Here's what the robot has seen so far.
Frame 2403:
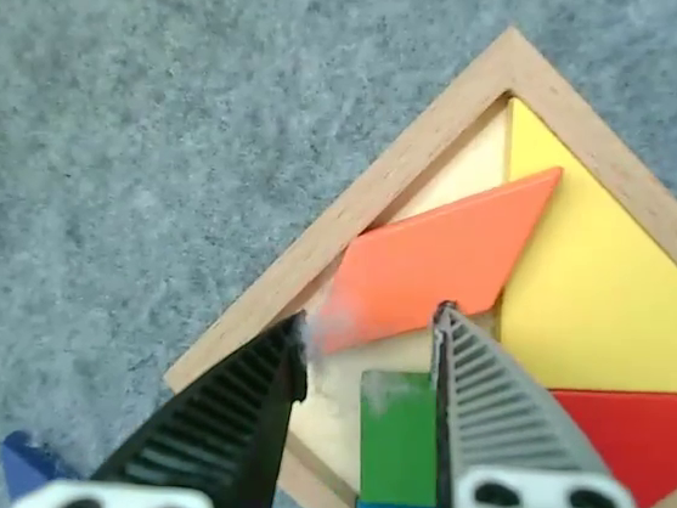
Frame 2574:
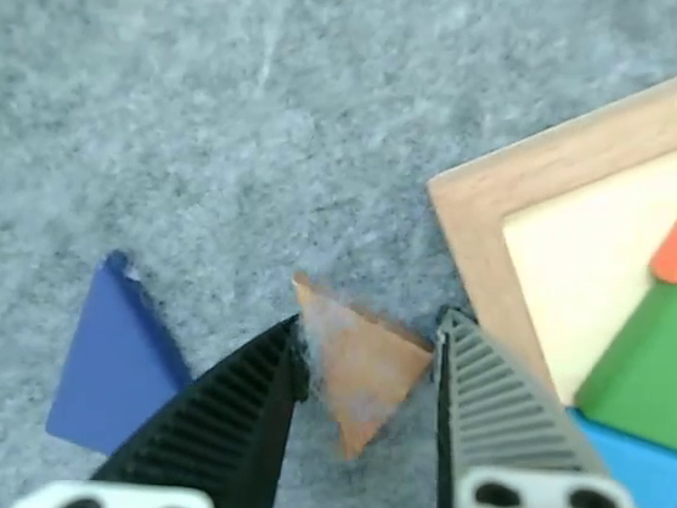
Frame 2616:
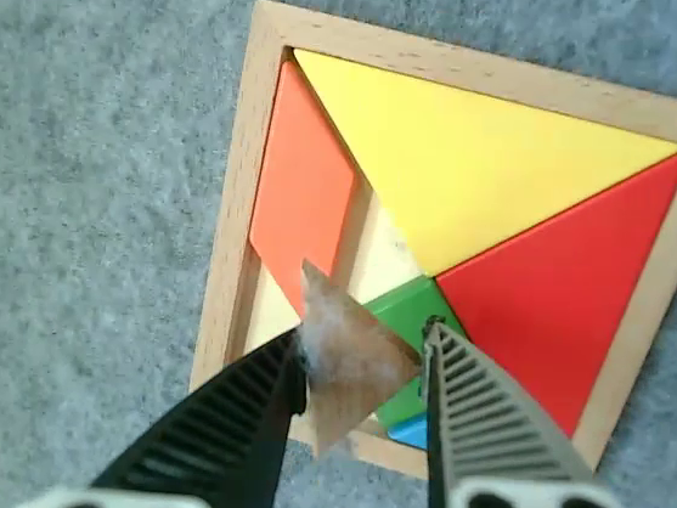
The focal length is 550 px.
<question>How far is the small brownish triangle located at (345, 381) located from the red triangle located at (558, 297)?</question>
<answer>approximately 6.1 cm</answer>
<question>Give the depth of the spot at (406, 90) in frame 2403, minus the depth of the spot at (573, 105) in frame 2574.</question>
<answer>3.0 cm</answer>
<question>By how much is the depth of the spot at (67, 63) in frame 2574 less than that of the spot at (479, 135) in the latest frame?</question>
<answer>3.4 cm</answer>
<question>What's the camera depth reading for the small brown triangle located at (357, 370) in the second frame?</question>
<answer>approximately 11.5 cm</answer>
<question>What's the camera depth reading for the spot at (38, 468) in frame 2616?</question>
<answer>approximately 20.0 cm</answer>
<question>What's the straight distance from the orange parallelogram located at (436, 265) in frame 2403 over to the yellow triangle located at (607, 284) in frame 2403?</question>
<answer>approximately 3.9 cm</answer>
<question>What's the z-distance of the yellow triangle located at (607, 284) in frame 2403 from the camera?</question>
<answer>approximately 12.5 cm</answer>
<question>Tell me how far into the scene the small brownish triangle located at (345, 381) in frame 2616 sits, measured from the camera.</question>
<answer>approximately 11.7 cm</answer>
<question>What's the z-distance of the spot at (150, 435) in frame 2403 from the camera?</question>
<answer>approximately 9.0 cm</answer>
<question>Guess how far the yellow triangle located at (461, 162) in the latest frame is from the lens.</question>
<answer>approximately 13.5 cm</answer>
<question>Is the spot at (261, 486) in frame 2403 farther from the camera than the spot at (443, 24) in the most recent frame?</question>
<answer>no</answer>
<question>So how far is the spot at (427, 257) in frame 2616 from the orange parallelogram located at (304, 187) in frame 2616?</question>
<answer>approximately 3.7 cm</answer>
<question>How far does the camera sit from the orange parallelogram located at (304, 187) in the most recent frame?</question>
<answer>approximately 14.3 cm</answer>
